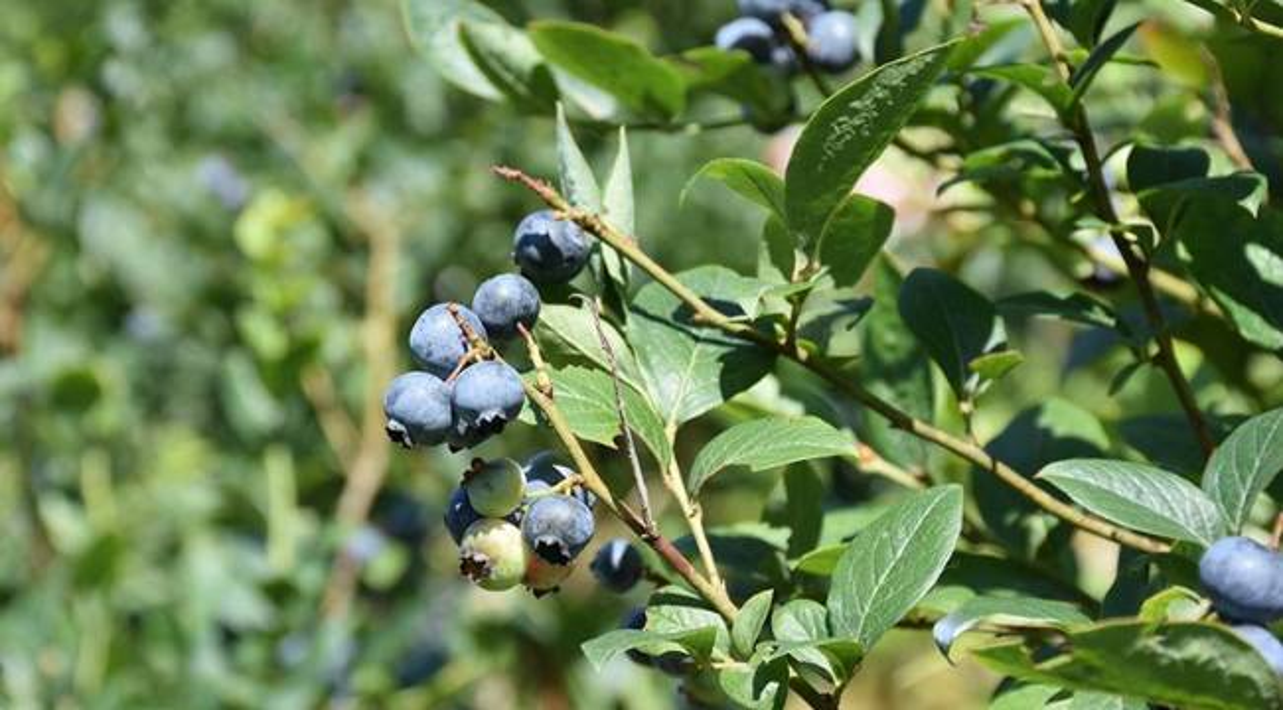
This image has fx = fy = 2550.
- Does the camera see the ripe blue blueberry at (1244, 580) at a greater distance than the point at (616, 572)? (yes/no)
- no
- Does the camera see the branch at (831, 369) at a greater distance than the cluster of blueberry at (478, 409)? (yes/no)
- yes
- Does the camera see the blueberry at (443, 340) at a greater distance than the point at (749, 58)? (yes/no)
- no
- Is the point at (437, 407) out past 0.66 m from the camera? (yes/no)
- no
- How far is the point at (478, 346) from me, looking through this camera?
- Close to 0.473 m.
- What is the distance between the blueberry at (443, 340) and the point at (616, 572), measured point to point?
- Around 0.082 m.
